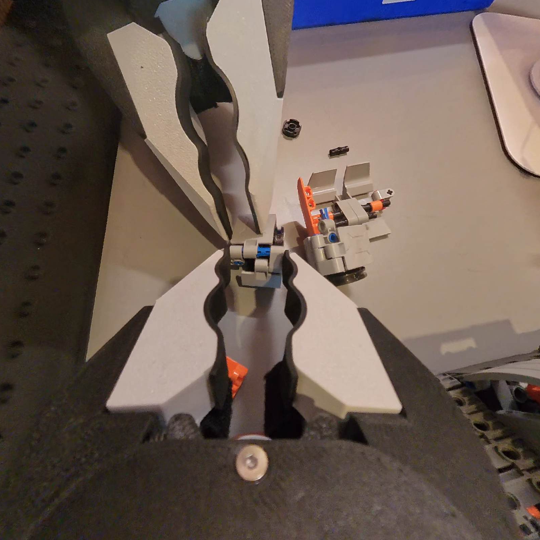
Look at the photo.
Input: Need depth of pixel (x=75, y=304) from the camera.
A: 250 mm
B: 653 mm
C: 404 mm
D: 155 mm
Output: D
Input: Need depth of pixel (x=304, y=434) from the camera.
A: 57 mm
B: 40 mm
Output: A
Input: Need depth of pixel (x=206, y=419) from the camera.
A: 304 mm
B: 152 mm
C: 608 mm
Output: B
